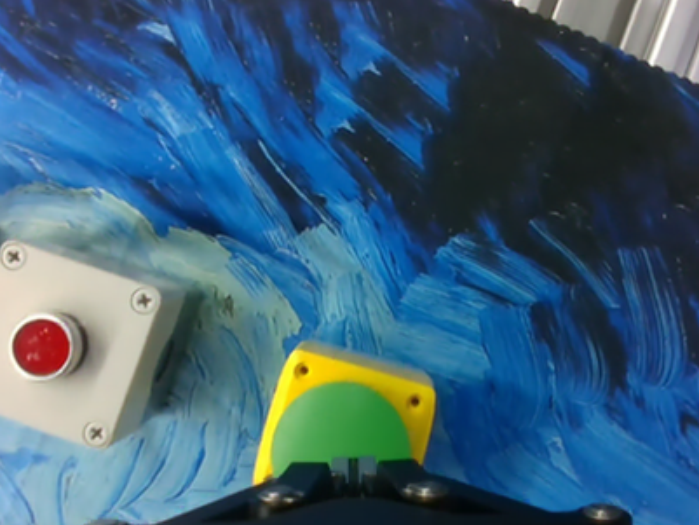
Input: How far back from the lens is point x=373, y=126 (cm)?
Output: Around 42.4 cm.
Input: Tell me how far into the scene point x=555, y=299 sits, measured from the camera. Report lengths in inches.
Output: Around 16.5 in.
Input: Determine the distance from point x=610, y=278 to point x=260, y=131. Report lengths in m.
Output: Around 0.204 m.
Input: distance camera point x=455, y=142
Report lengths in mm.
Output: Around 422 mm.
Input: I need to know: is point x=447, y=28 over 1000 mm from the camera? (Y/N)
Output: N.
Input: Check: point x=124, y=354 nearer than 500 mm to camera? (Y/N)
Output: Y.
